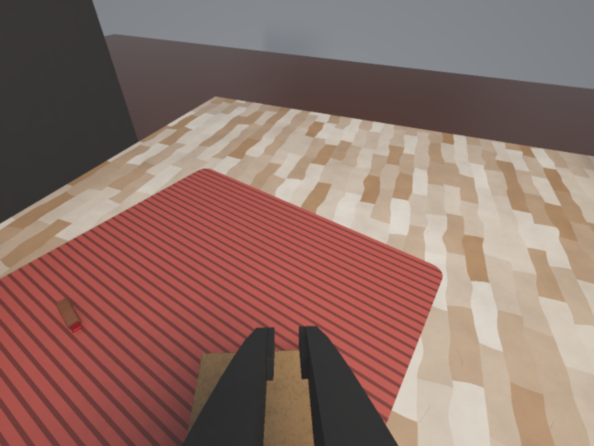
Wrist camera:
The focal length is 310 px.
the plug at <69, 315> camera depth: 28.6 cm.
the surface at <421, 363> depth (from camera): 27.0 cm.
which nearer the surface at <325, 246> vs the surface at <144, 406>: The surface at <144, 406>.
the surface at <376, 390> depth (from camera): 25.1 cm.
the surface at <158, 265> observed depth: 34.5 cm.
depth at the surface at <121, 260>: 34.9 cm.
